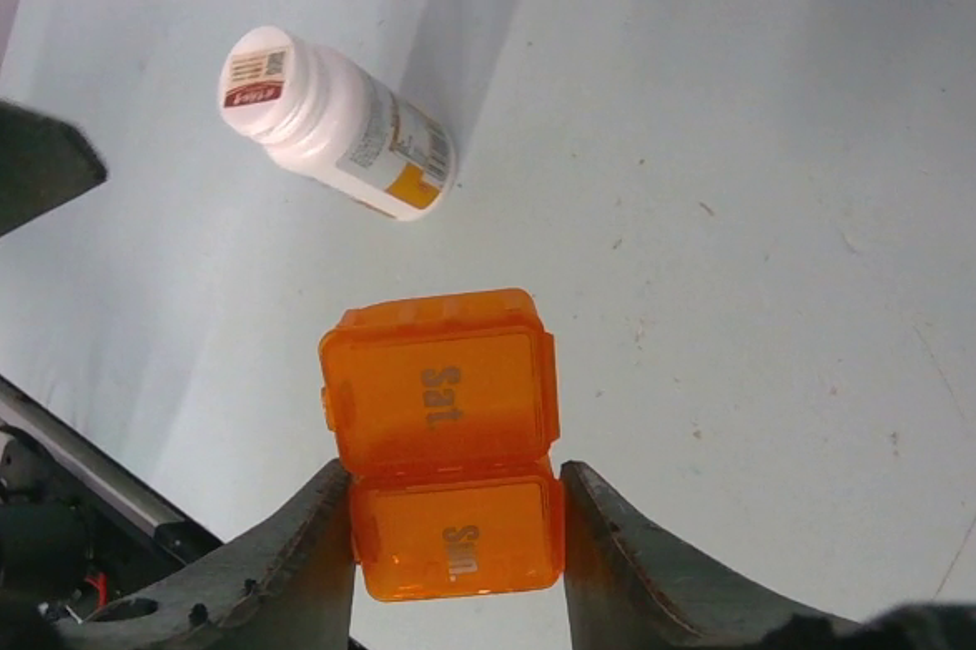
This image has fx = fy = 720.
**Question:** In actual size, not how it looks in the picture, is the white pill bottle or the orange pill box @ [436, 363] bigger? Reply in plain English.
**Answer:** The white pill bottle is physically larger.

